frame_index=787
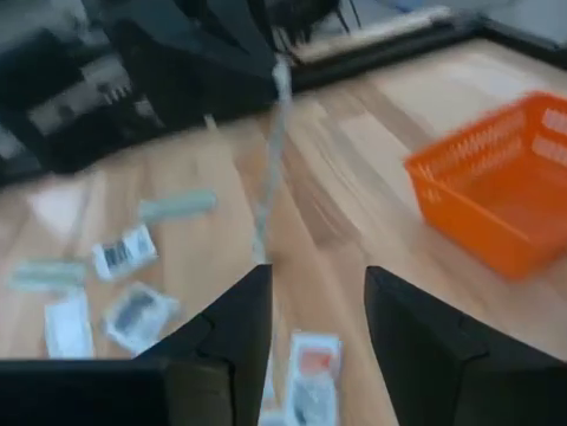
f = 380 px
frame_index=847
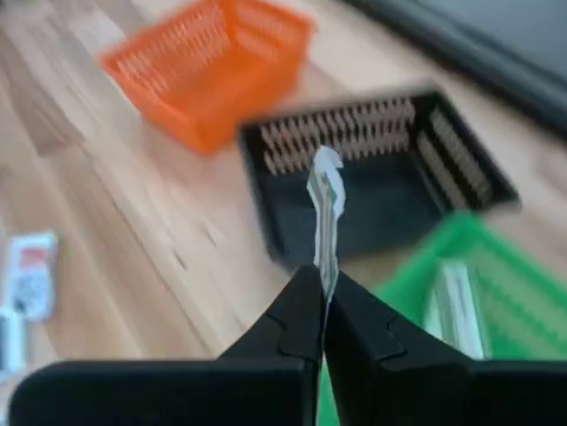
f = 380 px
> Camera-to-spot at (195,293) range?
The distance from the camera to the spot at (195,293) is 25.6 centimeters.
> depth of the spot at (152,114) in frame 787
From where the picture was taken, the spot at (152,114) in frame 787 is about 18.5 centimeters away.
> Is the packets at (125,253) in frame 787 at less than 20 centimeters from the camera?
No
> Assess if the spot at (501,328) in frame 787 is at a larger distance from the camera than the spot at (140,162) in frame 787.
No
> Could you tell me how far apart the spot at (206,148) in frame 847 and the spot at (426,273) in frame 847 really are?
The distance of the spot at (206,148) in frame 847 from the spot at (426,273) in frame 847 is about 19.1 centimeters.
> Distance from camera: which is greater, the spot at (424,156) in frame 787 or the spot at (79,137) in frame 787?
When the spot at (424,156) in frame 787 and the spot at (79,137) in frame 787 are compared by camera distance, the farther is the spot at (424,156) in frame 787.
